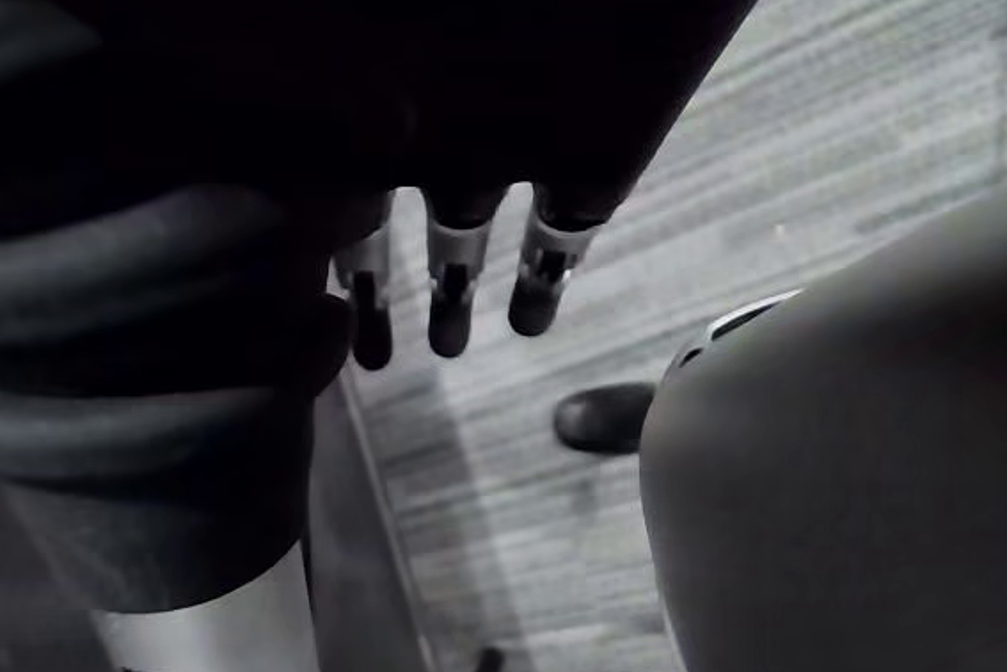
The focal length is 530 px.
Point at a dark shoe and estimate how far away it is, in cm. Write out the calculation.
Position in the image: (599, 420)
Endpoints: (604, 386), (604, 454)
Size in the image = 454 - 386 = 68 px
Actual size ~ 7.1 cm
Depth = focal length * actual size / size in the image = 530 * 7.1 / 68 = 55.3 cm
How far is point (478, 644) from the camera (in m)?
0.605
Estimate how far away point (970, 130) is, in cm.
46.7
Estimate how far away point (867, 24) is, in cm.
48.7
